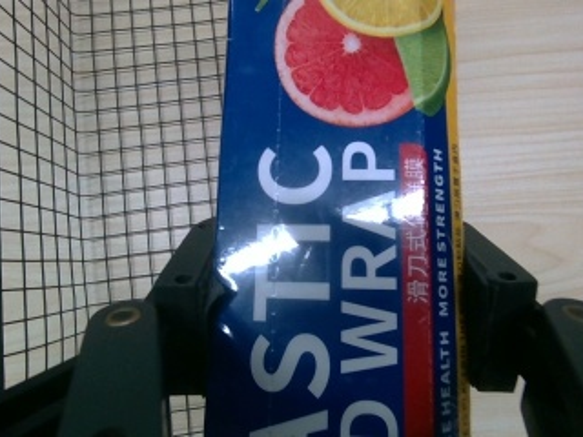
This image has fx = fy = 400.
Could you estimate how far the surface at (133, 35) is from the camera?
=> 25 cm.
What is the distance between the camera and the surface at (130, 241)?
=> 24 cm.
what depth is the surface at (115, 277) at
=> 23 cm.
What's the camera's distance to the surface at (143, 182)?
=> 24 cm.
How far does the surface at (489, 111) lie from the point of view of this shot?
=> 25 cm.
